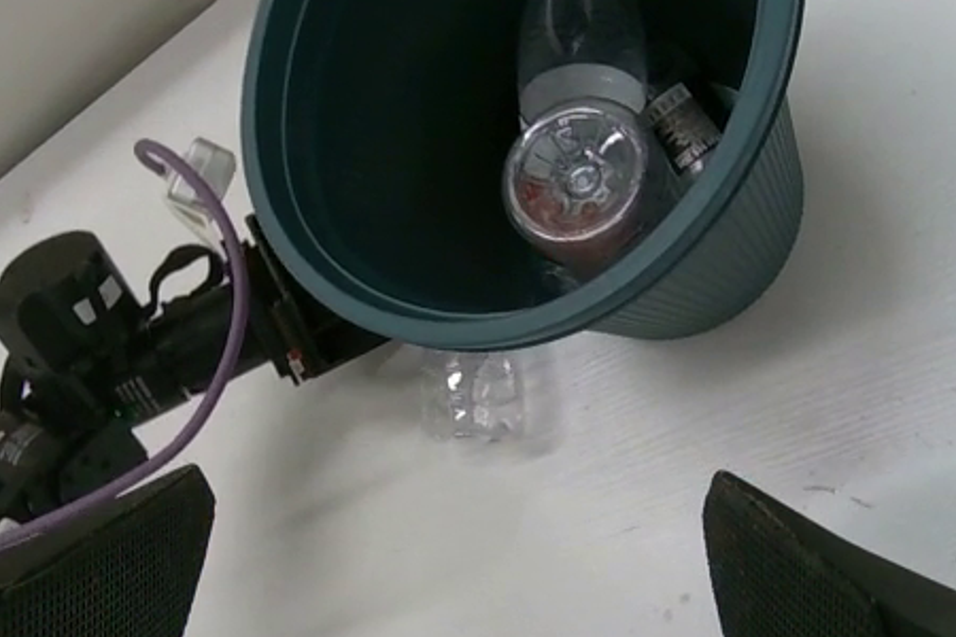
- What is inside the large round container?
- Clear plastic bottles are in the container.
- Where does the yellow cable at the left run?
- The cable is purple, not yellow; it runs along the black robot arm.
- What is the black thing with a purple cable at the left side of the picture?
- A robot arm
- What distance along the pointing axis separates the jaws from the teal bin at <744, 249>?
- Approx. 20.6 centimetres
